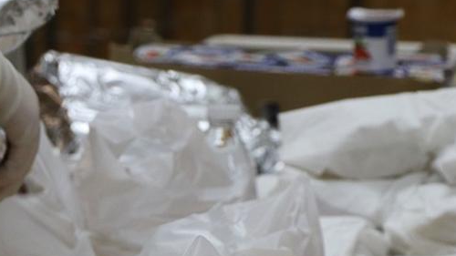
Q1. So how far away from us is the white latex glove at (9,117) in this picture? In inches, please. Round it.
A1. 63

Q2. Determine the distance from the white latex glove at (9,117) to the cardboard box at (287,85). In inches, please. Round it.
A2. 38

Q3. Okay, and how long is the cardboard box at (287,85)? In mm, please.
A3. 412

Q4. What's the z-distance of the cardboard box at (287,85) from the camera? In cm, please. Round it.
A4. 252

